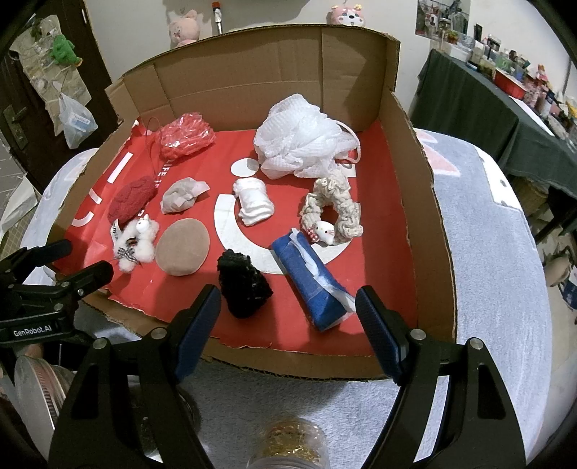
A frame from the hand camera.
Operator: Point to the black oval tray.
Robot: This photo doesn't show any black oval tray.
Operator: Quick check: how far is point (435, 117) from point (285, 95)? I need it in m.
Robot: 0.934 metres
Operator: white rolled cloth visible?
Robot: yes
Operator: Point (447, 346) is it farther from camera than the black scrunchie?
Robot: no
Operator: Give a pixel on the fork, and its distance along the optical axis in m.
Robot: This photo doesn't show any fork.
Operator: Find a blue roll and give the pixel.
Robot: (312, 283)
